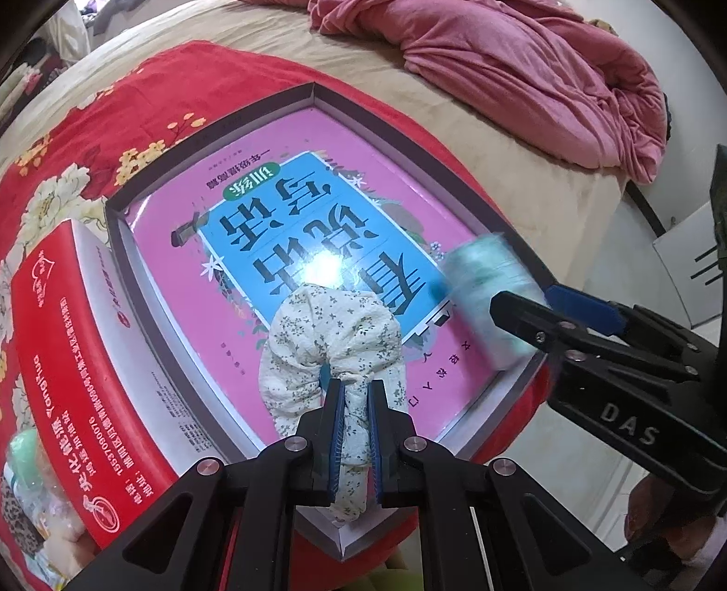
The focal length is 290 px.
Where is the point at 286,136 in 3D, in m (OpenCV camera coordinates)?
(-0.068, -0.145, 0.225)

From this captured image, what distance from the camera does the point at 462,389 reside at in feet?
0.555

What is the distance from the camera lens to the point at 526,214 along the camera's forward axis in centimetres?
24.5

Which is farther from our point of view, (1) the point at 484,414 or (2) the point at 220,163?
(2) the point at 220,163

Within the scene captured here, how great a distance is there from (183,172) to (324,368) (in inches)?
8.27

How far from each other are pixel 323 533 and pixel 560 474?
95.9cm

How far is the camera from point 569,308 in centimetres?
14.4

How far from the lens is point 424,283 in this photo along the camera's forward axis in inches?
7.52

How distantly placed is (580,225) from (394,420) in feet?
1.088

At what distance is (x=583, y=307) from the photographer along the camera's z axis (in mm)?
135

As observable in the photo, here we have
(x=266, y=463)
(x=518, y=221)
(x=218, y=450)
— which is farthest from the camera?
(x=518, y=221)

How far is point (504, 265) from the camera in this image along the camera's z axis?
0.146 m

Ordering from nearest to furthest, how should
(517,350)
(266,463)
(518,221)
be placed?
(266,463) < (517,350) < (518,221)

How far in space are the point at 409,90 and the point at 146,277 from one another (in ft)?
1.159

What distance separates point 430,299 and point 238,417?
144 mm

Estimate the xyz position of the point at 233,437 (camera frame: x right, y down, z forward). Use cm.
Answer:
(-7.2, 7.8, 13.3)

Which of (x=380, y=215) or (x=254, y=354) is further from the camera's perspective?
(x=380, y=215)

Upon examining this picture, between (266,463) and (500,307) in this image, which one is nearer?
(266,463)

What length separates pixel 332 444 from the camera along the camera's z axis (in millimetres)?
76

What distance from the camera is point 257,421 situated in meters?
0.148

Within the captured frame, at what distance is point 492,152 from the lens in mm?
270

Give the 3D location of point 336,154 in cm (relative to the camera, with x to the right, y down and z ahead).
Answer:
(-2.3, -12.1, 22.4)

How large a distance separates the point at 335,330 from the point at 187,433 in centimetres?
8.3
